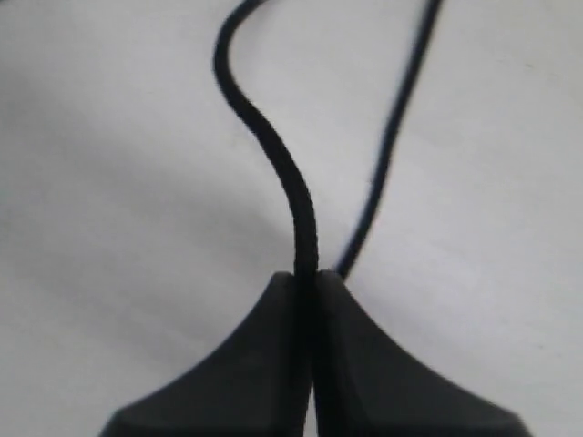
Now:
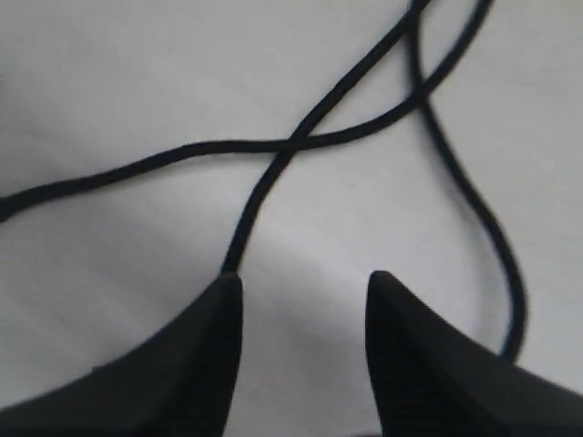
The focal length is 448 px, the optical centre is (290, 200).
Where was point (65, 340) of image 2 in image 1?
out of view
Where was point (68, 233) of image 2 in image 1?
out of view
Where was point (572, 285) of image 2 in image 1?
[427, 318]
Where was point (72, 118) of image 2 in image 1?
out of view
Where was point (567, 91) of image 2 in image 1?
[443, 141]
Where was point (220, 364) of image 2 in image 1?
on the gripper
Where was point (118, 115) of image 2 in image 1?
out of view
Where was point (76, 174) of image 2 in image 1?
out of view
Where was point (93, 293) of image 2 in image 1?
out of view
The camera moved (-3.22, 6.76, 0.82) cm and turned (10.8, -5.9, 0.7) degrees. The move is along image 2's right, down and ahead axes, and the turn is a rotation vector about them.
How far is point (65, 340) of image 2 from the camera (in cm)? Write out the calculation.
Same point in image 1: out of view, so can't triangulate
Depth by eye ≈ 20.2 cm
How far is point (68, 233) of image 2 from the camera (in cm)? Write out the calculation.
Same point in image 1: out of view, so can't triangulate
Depth by eye ≈ 21.0 cm
